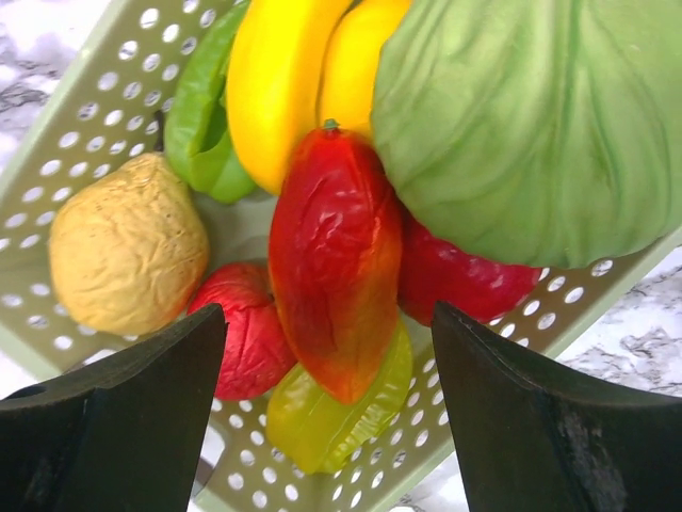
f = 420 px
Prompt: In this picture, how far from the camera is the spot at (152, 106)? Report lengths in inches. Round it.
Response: 8 in

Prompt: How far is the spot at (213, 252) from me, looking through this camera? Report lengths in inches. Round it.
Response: 10 in

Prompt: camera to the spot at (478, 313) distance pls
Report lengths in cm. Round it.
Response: 17 cm

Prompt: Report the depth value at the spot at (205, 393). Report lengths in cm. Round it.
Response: 13 cm

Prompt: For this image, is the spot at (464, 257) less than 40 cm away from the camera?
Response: Yep

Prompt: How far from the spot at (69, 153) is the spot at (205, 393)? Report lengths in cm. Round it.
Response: 12 cm

